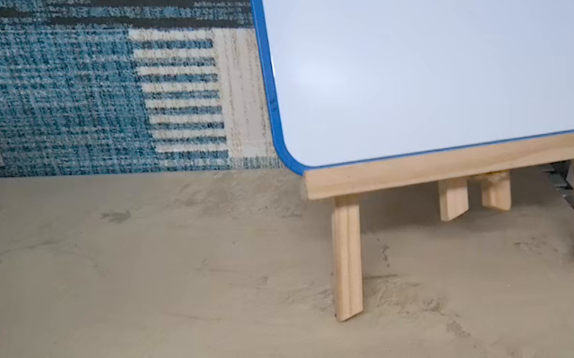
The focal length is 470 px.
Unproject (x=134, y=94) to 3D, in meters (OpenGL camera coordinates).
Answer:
(-0.136, 0.068, -0.487)

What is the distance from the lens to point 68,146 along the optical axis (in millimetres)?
510

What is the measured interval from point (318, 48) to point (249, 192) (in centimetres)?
18.2

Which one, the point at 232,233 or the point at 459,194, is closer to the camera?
the point at 459,194

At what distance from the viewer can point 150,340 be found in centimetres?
28.5

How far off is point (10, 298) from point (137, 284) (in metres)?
0.08

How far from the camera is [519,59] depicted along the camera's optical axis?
0.28 meters

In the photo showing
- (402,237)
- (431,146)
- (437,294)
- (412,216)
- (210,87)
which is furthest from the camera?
(210,87)

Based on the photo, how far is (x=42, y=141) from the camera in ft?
1.67

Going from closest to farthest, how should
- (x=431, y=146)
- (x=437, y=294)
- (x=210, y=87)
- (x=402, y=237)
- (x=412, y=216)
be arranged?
(x=431, y=146) → (x=437, y=294) → (x=402, y=237) → (x=412, y=216) → (x=210, y=87)

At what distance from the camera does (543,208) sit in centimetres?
36.9

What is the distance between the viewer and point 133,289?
1.074 ft

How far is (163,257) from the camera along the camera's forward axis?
1.163 feet

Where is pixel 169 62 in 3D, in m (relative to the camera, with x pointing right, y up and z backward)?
(-0.101, 0.093, -0.475)

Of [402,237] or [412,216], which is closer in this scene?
[402,237]

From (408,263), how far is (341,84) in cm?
13.0

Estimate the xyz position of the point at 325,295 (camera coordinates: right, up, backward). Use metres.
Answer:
(0.026, -0.072, -0.306)

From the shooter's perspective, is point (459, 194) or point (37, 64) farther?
point (37, 64)

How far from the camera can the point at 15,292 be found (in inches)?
13.15

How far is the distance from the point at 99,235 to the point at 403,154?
0.24 meters

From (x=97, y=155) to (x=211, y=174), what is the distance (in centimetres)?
12.7

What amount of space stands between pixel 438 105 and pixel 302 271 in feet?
0.45

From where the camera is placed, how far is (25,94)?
49.3 cm
